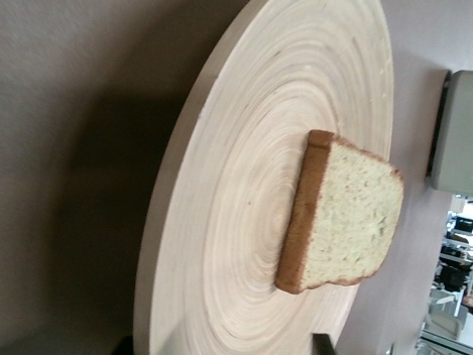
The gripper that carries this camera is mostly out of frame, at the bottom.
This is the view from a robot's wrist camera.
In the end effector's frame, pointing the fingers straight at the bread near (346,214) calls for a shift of 3.3 inches to the right and 1.6 inches up.
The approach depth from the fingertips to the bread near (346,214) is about 5.8 inches.
